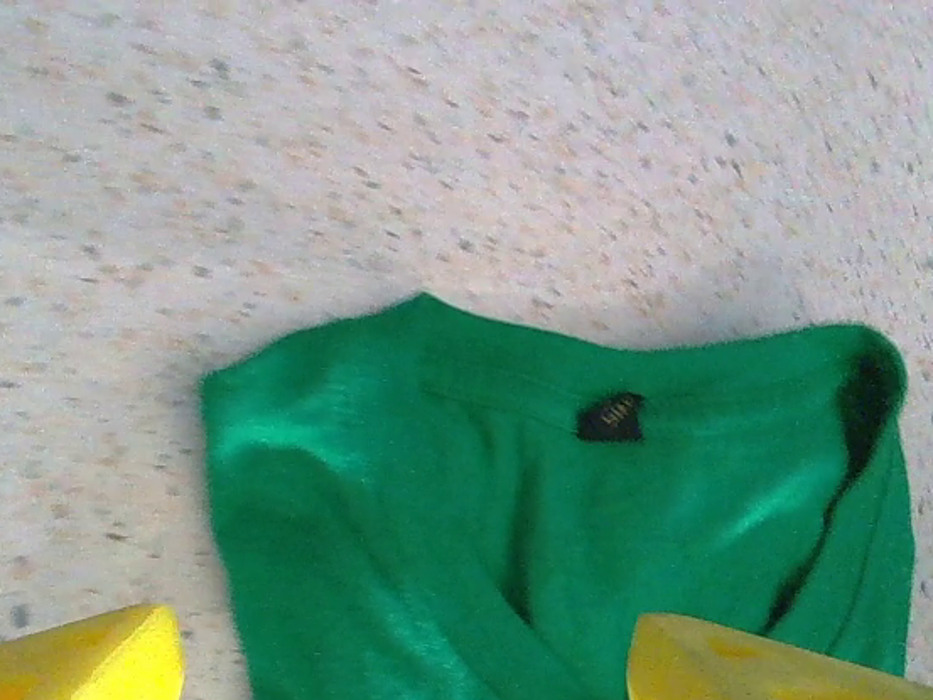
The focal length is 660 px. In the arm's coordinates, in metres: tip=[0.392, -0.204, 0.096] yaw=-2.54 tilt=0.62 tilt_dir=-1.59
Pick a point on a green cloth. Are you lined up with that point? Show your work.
Green cloth: pixel (446, 560)
Going straight down, the gripper lands at: (299, 555)
Gap right in the picture ≈ 0.036 m
Gap up in the picture ≈ -0.003 m
Picture right, in the arm's axes = (cos(yaw), sin(yaw)) = (cos(-2.54), sin(-2.54)) = (-0.824, -0.566)
Picture up, in the arm's axes = (-sin(yaw), cos(yaw)) = (0.566, -0.824)
Move = gap right · picture right + gap up · picture up = 0.036 · (-0.824, -0.566) + (-0.003) · (0.566, -0.824) = (-0.031, -0.018) m
Target = tip + move = (0.392, -0.204) + (-0.031, -0.018) = (0.361, -0.222) m
Distance to move = √((-0.031)² + (-0.018)²) = 0.036 m
Lined up (within 0.02 m)? 0.036 ≥ 0.02, so no
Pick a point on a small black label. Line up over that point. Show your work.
Small black label: pixel (609, 420)
Going straight down, the gripper lands at: (299, 555)
Gap right in the picture ≈ 0.085 m
Gap up in the picture ≈ 0.032 m
Picture right, in the arm's axes = (cos(yaw), sin(yaw)) = (cos(-2.54), sin(-2.54)) = (-0.824, -0.566)
Picture up, in the arm's axes = (-sin(yaw), cos(yaw)) = (0.566, -0.824)
Move = gap right · picture right + gap up · picture up = 0.085 · (-0.824, -0.566) + 0.032 · (0.566, -0.824) = (-0.052, -0.074) m
Target = tip + move = (0.392, -0.204) + (-0.052, -0.074) = (0.340, -0.278) m
Distance to move = √((-0.052)² + (-0.074)²) = 0.090 m
Already lined up (within 0.02 m)? 0.090 ≥ 0.02, so no
